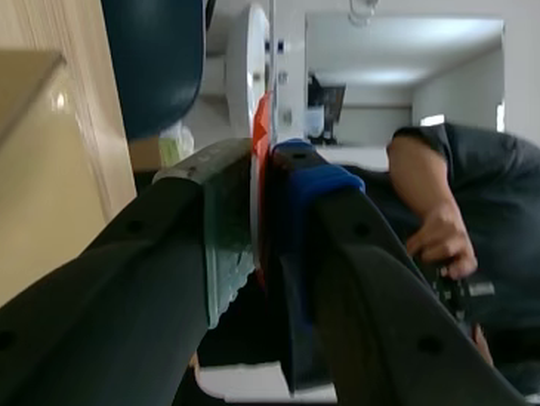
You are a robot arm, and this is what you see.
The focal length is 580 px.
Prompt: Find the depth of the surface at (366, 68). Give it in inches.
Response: 123.7 inches.

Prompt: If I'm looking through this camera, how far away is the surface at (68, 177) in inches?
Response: 7.5 inches.

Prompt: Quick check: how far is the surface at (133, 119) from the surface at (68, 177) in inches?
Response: 17.4 inches.

